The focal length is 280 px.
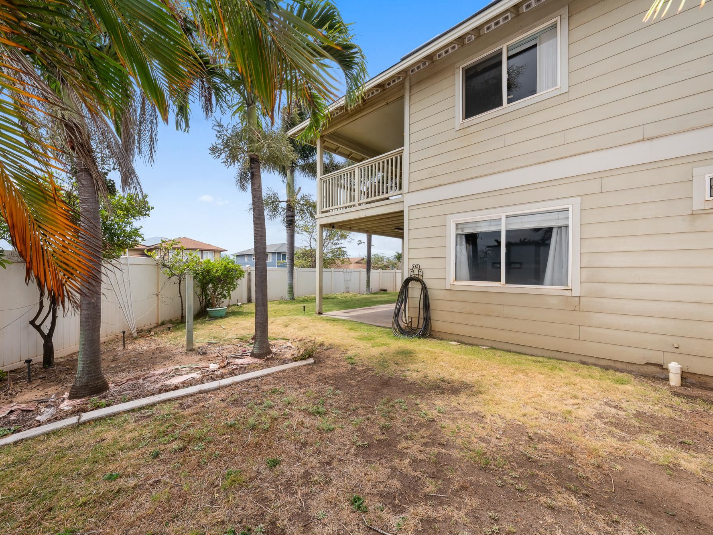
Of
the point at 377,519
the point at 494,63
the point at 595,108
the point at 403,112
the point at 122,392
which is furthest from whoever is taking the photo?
the point at 403,112

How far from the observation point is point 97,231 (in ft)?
9.98

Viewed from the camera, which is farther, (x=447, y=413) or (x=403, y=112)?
(x=403, y=112)

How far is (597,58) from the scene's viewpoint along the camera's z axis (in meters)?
3.79

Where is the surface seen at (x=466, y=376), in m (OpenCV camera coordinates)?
(1.36, 1.34, 3.48)

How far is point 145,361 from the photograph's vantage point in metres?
4.27

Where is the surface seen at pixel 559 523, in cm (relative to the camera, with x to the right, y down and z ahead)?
(103, 130, 143)

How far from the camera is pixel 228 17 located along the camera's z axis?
1.65 meters

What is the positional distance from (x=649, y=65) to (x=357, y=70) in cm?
363

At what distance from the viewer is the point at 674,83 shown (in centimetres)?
329

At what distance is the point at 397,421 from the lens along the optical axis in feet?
8.08

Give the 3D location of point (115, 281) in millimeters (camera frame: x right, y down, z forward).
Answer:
(-4660, 279, 5579)

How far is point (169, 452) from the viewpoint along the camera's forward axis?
202 centimetres

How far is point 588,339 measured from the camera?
3.84 meters

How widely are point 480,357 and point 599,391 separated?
144cm

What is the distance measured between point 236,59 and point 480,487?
9.66 feet

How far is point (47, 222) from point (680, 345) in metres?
5.71

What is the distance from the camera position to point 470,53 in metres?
4.93

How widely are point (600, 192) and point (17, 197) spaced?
18.0ft

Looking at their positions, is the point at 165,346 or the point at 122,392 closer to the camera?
the point at 122,392

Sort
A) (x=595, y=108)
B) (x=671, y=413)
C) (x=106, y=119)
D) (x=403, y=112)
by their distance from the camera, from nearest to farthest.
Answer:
1. (x=106, y=119)
2. (x=671, y=413)
3. (x=595, y=108)
4. (x=403, y=112)

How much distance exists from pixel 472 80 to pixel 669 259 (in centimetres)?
400

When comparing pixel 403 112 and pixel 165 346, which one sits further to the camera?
pixel 403 112
